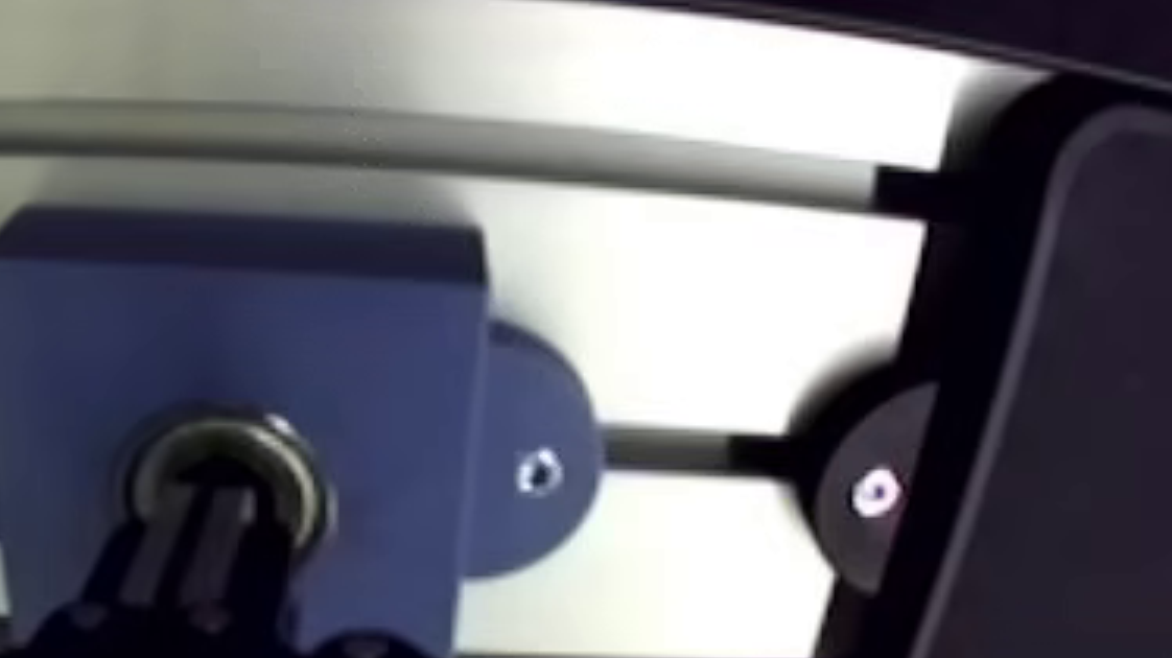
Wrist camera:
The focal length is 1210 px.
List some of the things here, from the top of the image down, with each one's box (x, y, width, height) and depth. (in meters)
1. silver screw: [514, 448, 50, 50], 0.198 m
2. silver screw: [849, 467, 54, 53], 0.198 m

